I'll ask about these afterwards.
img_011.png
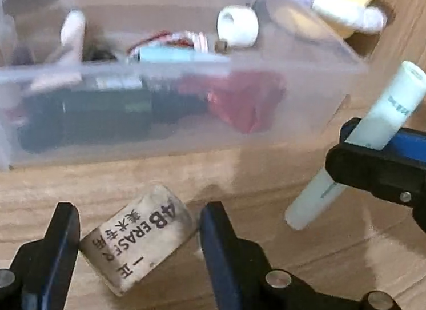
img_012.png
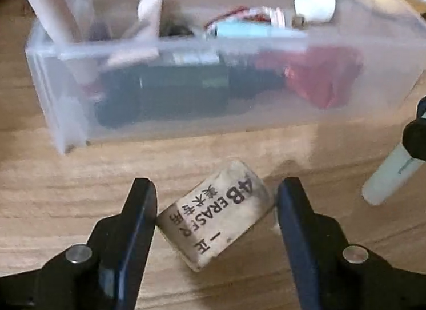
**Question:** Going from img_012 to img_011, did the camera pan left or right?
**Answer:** right

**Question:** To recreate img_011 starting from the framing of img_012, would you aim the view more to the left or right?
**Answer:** right

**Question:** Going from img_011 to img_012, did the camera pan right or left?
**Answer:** left

